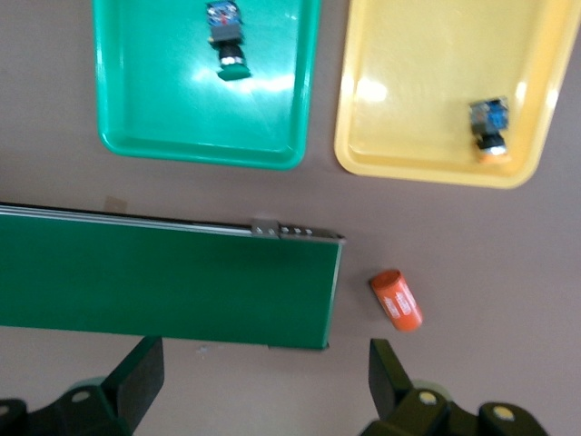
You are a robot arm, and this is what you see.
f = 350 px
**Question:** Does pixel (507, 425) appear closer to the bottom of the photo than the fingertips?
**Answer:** yes

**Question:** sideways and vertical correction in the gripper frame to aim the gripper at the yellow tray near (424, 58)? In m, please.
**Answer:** right by 0.177, up by 0.227

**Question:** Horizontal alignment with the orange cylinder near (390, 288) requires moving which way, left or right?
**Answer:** right

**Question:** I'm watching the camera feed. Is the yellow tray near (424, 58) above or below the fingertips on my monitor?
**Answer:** above

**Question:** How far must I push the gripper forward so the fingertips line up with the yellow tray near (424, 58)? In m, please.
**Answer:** 0.296

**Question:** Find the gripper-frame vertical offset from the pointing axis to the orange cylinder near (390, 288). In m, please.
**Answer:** down by 0.070

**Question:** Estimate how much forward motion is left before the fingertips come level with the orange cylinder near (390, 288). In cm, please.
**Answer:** 30.8

